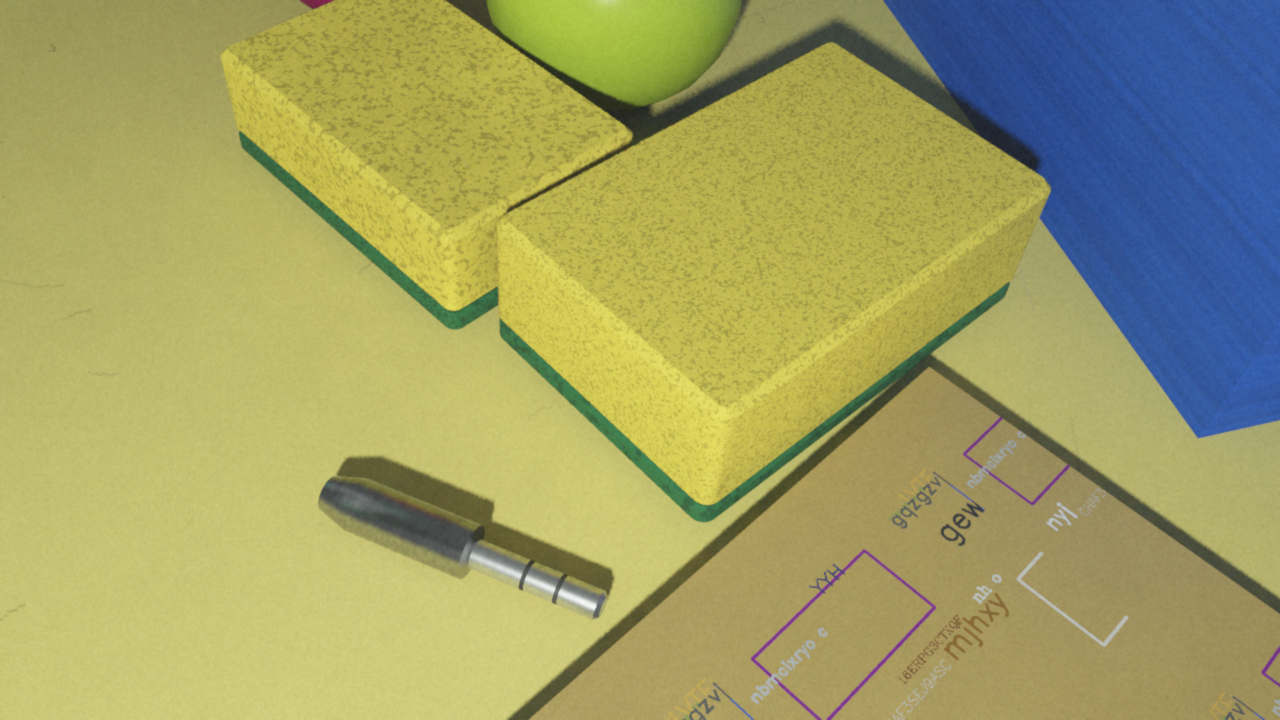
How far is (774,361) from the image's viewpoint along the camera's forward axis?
0.804ft

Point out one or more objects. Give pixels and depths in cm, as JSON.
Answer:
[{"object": "plug", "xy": [446, 542], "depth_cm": 24.5}]

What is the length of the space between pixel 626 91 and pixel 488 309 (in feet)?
0.247

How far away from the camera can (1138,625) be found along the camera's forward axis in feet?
0.807

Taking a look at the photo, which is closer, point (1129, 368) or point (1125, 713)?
point (1125, 713)

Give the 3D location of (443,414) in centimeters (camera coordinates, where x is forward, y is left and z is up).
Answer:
(28.0, 4.6, -1.3)

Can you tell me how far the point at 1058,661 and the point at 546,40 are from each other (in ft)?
0.647

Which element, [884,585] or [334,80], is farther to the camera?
[334,80]

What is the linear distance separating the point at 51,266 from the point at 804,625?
205mm

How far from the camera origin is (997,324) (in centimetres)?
31.1

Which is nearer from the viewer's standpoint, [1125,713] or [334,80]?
[1125,713]

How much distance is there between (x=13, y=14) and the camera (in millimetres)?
367

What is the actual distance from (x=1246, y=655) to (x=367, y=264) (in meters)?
0.220

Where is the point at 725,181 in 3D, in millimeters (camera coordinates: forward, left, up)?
(280, -20, 41)

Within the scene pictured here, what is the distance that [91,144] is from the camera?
0.331 metres

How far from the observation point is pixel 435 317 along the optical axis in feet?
0.976

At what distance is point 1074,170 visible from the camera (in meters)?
0.320

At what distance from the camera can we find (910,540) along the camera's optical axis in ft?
0.839
